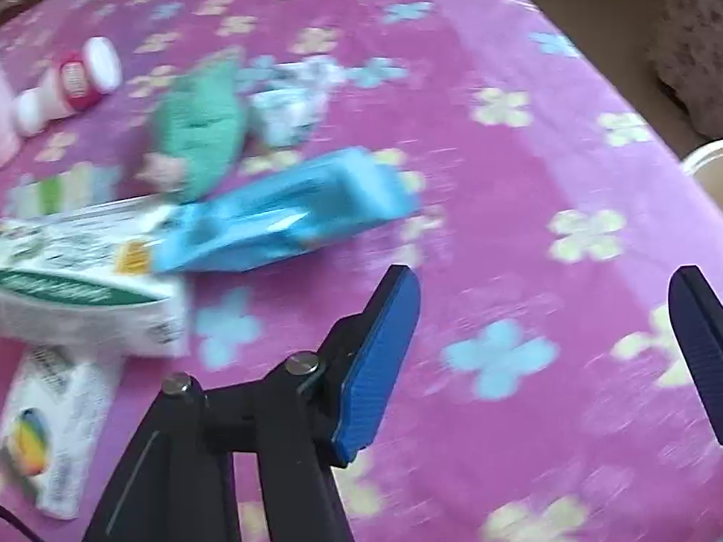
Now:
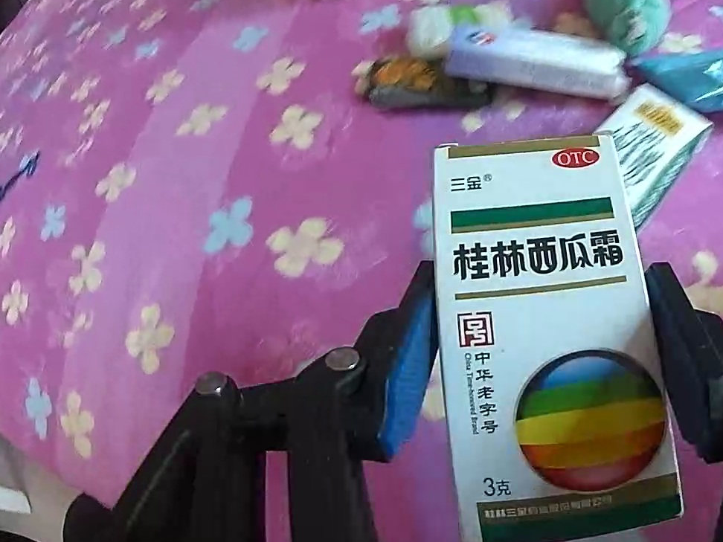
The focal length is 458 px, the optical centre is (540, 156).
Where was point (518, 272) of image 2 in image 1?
out of view
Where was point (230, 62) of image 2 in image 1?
out of view
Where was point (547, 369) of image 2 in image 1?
out of view
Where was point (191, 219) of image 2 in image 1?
out of view
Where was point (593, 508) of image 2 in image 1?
out of view
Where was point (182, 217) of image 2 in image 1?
out of view
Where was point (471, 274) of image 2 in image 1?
out of view
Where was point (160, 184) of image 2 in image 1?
out of view
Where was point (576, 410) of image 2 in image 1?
out of view
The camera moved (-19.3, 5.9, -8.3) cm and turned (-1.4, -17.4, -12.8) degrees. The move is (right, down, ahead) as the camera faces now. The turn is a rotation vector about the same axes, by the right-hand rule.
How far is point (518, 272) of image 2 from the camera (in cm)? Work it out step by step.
In image 1: out of view, so can't triangulate
Estimated depth ≈ 10.4 cm
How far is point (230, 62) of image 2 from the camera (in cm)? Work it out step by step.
In image 1: out of view, so can't triangulate
Estimated depth ≈ 32.0 cm
